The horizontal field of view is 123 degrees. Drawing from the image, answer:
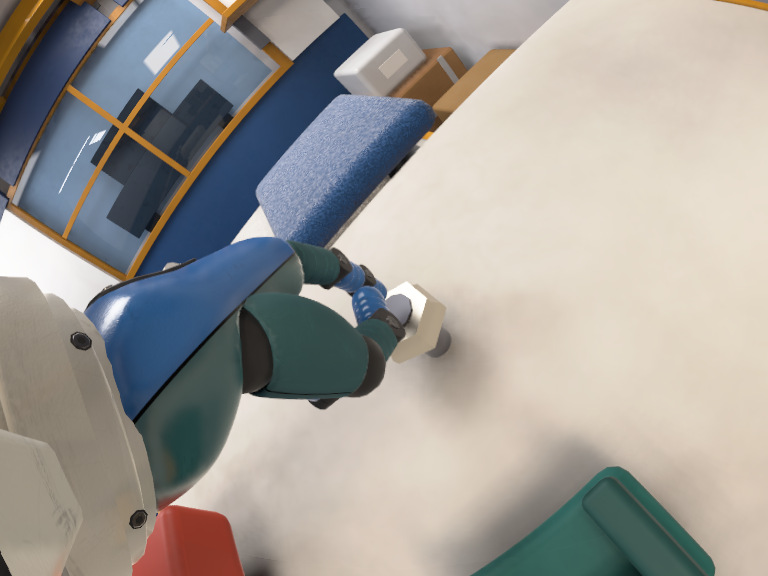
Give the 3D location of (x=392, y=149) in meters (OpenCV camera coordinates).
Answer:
(0.020, -0.318, 0.776)

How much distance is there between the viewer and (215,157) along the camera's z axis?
6.556ft

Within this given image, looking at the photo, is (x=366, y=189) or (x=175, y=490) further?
(x=366, y=189)

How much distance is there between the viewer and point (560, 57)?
324mm

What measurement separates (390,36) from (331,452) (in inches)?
73.15

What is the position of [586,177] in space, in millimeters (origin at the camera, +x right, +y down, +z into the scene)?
(160, -87, 241)

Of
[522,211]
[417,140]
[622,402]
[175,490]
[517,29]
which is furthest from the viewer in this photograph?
[517,29]

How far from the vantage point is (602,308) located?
0.633 feet

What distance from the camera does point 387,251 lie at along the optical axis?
0.353 meters

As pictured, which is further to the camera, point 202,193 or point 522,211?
point 202,193

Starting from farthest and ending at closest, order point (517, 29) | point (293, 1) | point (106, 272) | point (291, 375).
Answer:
point (106, 272) → point (293, 1) → point (517, 29) → point (291, 375)

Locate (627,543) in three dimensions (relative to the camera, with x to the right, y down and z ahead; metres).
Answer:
(0.078, 0.082, 0.074)

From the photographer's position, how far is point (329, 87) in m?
2.089

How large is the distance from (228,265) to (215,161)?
7.635 feet

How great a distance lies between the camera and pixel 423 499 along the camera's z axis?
20.7 centimetres

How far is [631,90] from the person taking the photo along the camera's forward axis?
0.241 m

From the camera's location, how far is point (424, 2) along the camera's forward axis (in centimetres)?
141.7

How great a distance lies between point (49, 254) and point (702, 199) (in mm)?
2879

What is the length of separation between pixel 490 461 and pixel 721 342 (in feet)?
0.512

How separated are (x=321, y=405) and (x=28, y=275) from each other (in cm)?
286.0

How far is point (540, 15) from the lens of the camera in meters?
1.007

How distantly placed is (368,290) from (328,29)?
241.3 cm

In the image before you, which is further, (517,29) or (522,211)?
(517,29)
